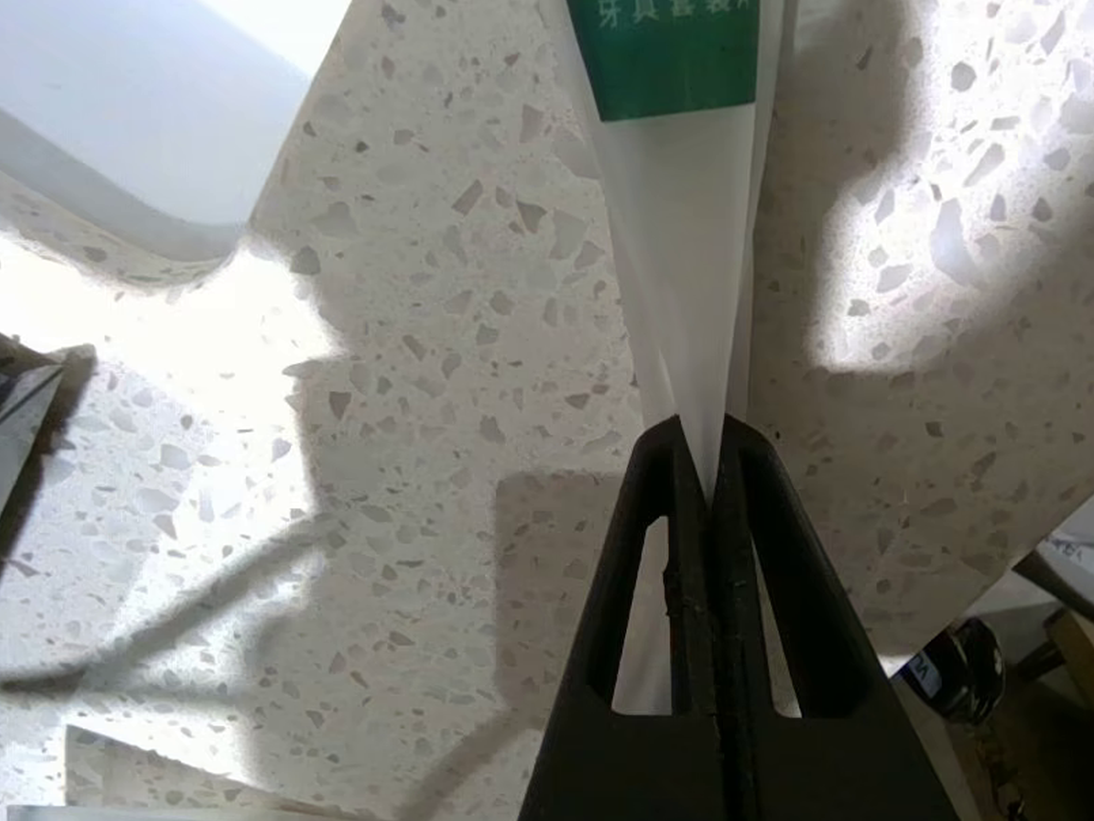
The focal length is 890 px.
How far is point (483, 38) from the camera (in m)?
0.107
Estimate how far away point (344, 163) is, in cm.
11.5
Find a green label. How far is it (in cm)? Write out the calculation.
Position in the image: (665, 38)
Edges: (582, 55), (756, 55)
Span in the image = 756 - 582 = 174 px
True span ≈ 2.1 cm
Depth = focal length · true span / span in the image = 890 · 2.1 / 174 = 10.7 cm
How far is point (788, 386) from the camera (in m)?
0.132
